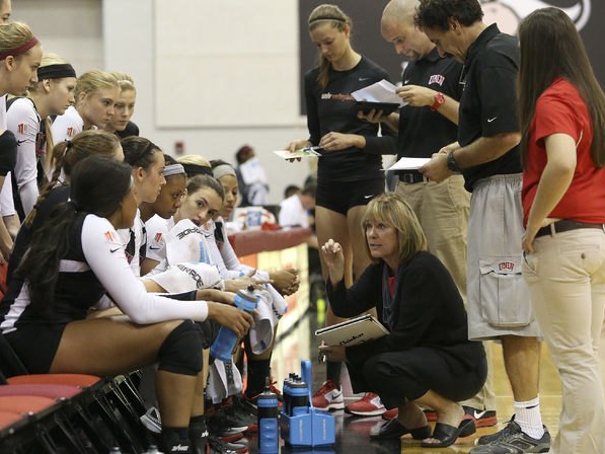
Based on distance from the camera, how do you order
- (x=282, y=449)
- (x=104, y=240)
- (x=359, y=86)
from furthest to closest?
(x=359, y=86) > (x=282, y=449) > (x=104, y=240)

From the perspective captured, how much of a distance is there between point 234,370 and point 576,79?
2693 millimetres

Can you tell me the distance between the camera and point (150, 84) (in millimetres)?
29136

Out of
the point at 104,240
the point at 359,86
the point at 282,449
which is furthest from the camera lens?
the point at 359,86

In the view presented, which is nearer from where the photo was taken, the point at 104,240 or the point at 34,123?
the point at 104,240

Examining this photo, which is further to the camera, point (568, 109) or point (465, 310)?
point (465, 310)

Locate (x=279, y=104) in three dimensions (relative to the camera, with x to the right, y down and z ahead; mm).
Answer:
(-402, -2108, 28939)

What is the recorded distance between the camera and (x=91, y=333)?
5.62 m

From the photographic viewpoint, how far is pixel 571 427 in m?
5.78

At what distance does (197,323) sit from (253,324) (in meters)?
0.99

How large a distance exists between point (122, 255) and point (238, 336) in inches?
42.5

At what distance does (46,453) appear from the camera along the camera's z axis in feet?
16.5

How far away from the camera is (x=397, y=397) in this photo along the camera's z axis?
7.12m

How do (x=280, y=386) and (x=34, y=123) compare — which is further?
(x=280, y=386)

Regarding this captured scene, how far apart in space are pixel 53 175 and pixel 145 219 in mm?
1570

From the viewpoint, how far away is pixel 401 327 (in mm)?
7393

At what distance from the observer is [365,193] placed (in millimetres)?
9210

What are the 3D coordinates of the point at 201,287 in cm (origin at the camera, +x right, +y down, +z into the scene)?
(-42, 25, 694)

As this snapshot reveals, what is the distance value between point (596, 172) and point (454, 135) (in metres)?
2.64

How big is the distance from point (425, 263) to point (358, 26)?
2024 centimetres

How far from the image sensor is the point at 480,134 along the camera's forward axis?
7099 mm

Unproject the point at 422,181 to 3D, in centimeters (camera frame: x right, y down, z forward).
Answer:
(60, -23, 840)

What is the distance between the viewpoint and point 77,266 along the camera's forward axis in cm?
566
